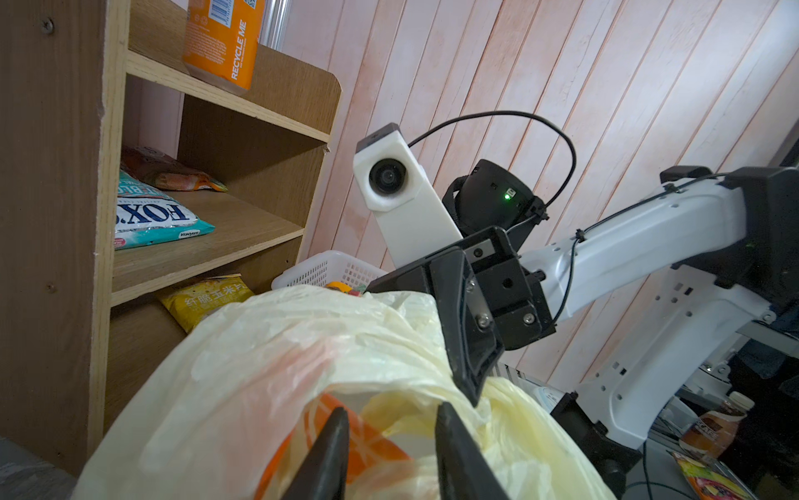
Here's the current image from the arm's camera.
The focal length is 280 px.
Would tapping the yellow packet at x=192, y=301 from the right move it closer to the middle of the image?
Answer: No.
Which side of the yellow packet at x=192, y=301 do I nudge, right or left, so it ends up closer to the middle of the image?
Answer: Left.
